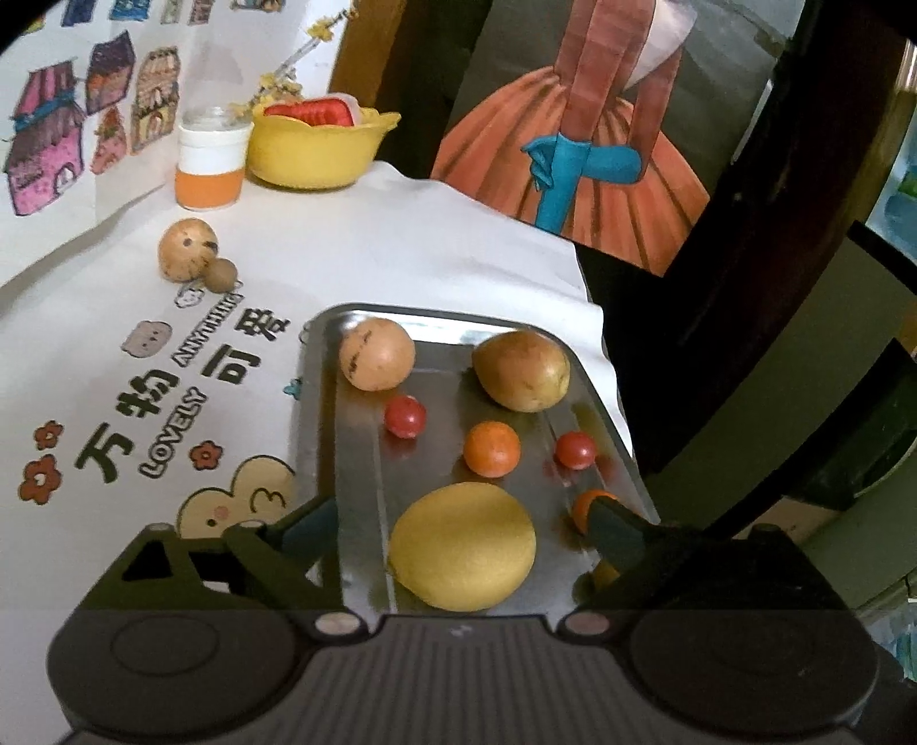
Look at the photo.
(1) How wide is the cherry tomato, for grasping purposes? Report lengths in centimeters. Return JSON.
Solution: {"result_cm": 2.4}
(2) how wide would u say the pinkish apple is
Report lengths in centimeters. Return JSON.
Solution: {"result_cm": 4.8}
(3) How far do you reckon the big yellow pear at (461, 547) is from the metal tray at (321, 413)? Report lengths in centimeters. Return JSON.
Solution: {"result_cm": 11.6}
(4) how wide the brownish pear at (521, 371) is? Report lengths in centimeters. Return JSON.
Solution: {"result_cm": 5.8}
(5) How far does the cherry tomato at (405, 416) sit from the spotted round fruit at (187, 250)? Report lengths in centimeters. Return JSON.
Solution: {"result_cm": 21.6}
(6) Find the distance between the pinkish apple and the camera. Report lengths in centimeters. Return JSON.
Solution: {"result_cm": 24.8}
